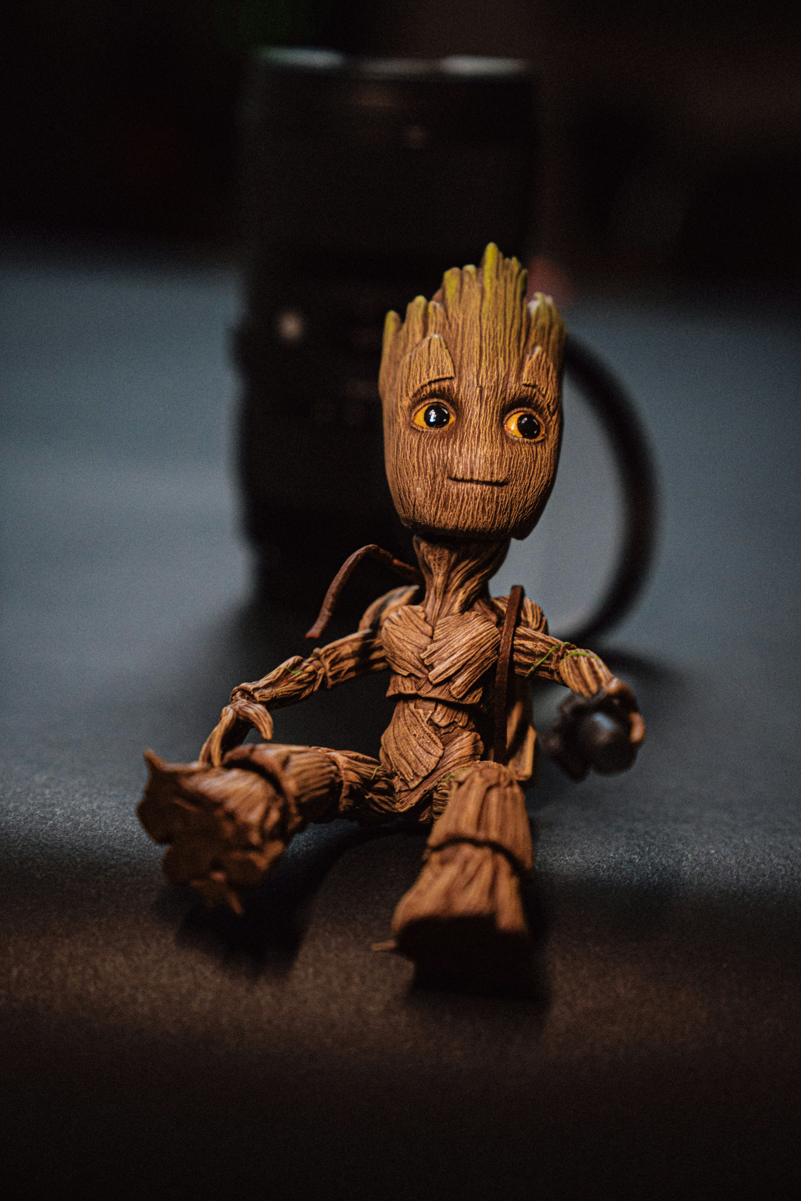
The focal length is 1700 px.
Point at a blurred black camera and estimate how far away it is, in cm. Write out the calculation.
Position in the image: (347, 265)
Edges: (270, 592), (410, 64)
Span in pixels = sqrt((410 - 270)^2 + (592 - 64)^2) = 546 px
Physical span ≈ 14.0 cm
Depth = focal length * physical span / span in pixels = 1700 * 14.0 / 546 = 43.6 cm
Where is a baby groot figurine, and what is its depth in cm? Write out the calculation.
Position in the image: (426, 652)
Edges: (396, 946), (516, 262)
Span in pixels = sqrt((516 - 396)^2 + (946 - 262)^2) = 694 px
Physical span ≈ 12.6 cm
Depth = focal length * physical span / span in pixels = 1700 * 12.6 / 694 = 30.9 cm
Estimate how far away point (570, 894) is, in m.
0.318
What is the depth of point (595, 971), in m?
0.298
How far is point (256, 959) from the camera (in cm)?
29.5
